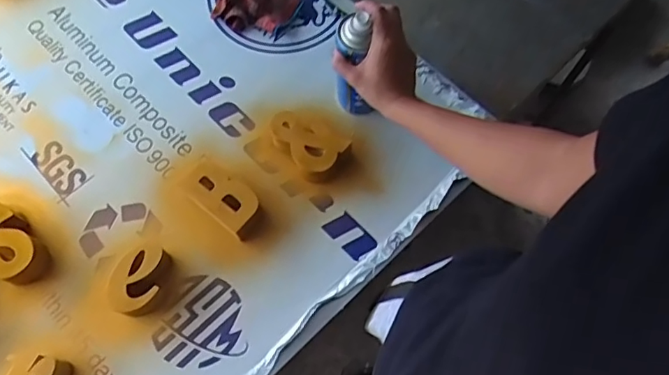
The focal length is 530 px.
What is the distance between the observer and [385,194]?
773 millimetres

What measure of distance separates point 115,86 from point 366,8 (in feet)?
1.427

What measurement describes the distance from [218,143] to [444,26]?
0.455m

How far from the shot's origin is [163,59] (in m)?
0.865

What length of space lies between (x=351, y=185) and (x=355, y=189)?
0.013 meters

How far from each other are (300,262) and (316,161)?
0.463 feet

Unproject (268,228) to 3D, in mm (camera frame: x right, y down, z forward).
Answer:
(-93, 57, 742)

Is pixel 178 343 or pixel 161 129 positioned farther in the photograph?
pixel 161 129

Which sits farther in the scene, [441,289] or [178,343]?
[178,343]

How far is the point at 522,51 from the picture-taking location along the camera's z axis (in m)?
0.933

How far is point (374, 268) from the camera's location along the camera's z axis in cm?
71.5

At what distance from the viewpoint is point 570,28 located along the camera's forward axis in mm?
926

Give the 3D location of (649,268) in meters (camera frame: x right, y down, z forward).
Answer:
(0.137, 0.035, 0.230)

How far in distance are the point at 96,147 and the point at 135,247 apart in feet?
0.597

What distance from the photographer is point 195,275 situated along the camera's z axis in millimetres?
721

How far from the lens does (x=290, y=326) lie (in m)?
0.693

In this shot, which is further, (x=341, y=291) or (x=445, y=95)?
(x=445, y=95)

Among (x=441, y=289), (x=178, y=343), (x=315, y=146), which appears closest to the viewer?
(x=441, y=289)

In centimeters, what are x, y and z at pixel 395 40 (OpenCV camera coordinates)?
(7.7, -18.6, 66.6)

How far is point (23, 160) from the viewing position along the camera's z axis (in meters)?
0.795

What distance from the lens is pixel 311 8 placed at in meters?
0.912

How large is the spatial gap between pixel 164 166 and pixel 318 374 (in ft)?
2.807

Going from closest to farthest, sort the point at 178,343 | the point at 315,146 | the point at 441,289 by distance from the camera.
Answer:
the point at 441,289 → the point at 178,343 → the point at 315,146
